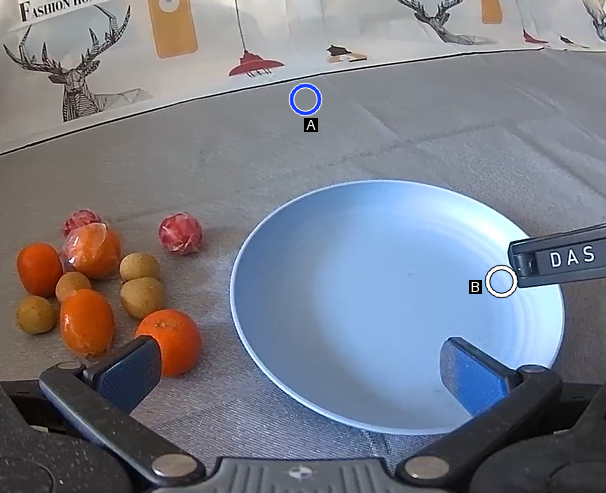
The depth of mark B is 26.7 cm.
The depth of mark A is 48.9 cm.
